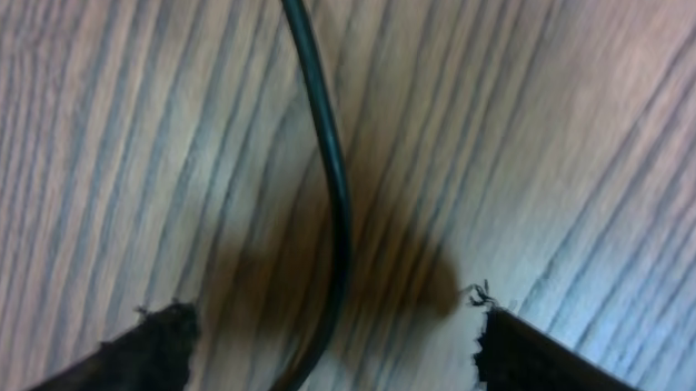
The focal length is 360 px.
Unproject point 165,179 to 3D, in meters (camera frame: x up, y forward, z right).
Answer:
(0.005, 0.104, -0.053)

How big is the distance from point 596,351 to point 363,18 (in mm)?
119

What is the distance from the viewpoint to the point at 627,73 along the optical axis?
0.097 m

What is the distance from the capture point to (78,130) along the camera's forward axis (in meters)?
0.103

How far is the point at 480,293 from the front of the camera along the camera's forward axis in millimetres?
107

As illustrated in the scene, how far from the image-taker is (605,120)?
9.9cm

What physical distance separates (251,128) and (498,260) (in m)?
0.081

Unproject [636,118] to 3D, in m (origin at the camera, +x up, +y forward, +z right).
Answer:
(0.021, 0.099, 0.079)

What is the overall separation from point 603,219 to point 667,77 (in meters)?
0.041

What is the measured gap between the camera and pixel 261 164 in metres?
0.103

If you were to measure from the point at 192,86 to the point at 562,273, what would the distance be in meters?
0.119

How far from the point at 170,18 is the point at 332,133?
5.5cm

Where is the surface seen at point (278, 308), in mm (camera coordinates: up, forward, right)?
(-34, 109, -21)

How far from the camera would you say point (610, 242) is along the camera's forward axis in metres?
0.104

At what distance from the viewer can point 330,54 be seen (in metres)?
0.098

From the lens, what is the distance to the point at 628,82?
98mm

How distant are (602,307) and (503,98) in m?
0.068

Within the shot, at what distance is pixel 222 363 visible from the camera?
0.366 feet
